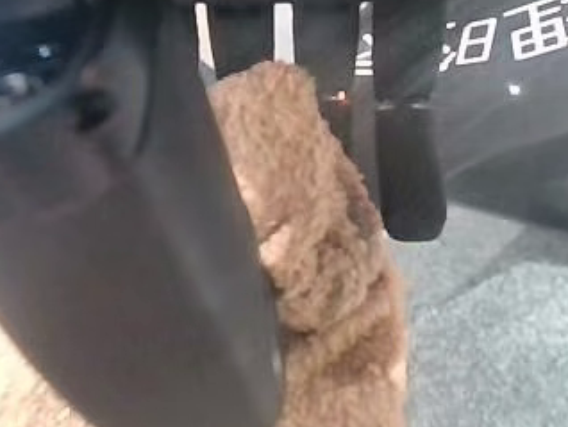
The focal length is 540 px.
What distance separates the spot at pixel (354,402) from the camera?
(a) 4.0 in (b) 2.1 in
a

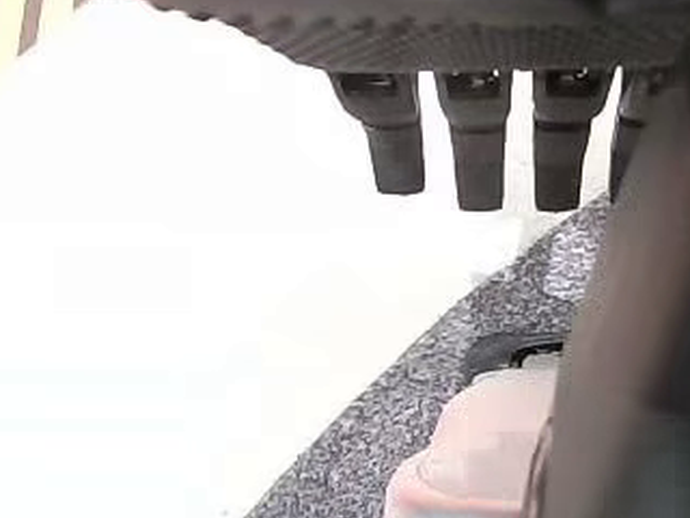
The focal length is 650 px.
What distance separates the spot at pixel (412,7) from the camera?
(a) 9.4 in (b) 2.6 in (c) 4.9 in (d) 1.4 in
b

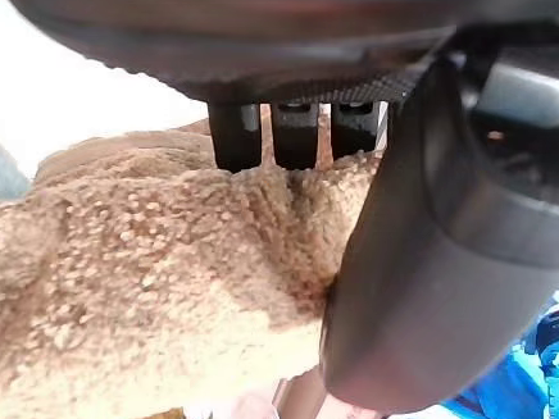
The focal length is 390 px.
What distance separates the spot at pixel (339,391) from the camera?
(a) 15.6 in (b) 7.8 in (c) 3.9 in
c

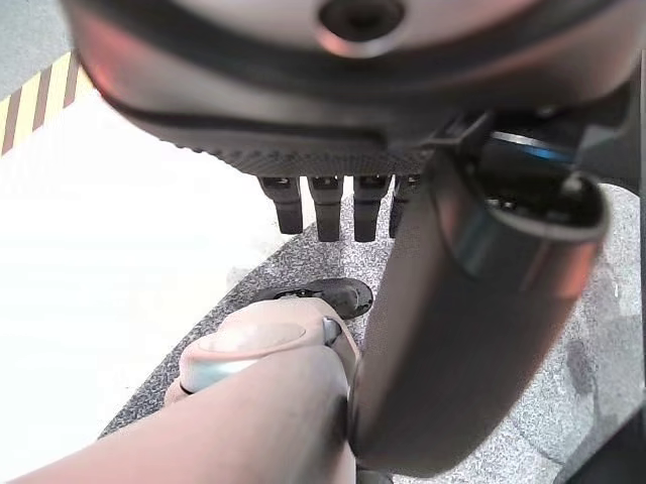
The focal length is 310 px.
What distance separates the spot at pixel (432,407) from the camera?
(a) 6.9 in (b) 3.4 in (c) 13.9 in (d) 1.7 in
b

